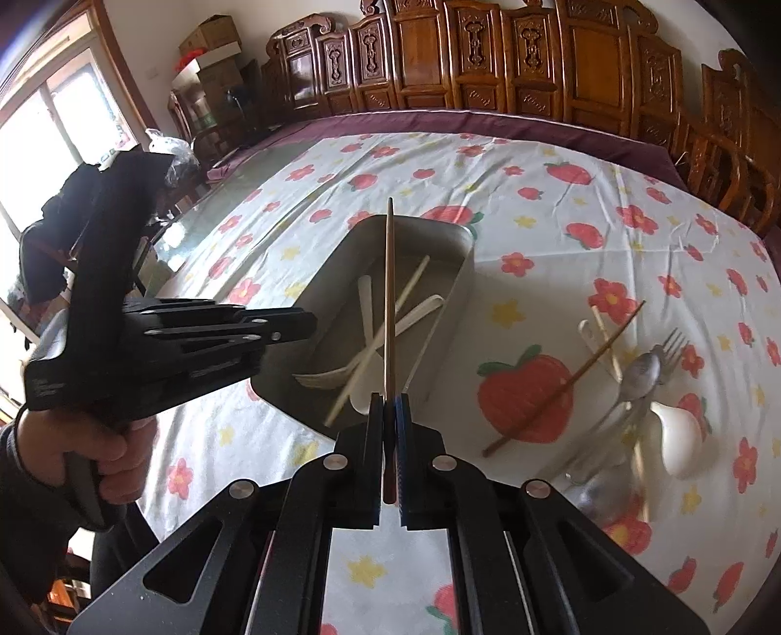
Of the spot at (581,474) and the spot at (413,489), the spot at (413,489) is higher.
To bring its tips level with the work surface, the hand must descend 9.6 centimetres.
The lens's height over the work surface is 22.1 centimetres.
